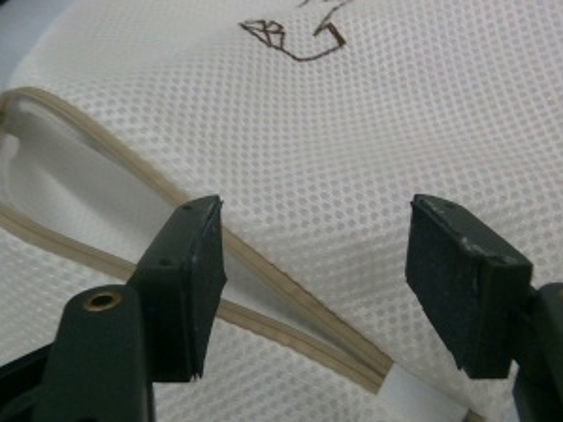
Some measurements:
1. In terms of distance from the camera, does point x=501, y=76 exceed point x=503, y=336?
Yes.
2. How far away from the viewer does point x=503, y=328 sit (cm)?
7.3cm.
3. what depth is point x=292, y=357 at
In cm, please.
12.0cm.
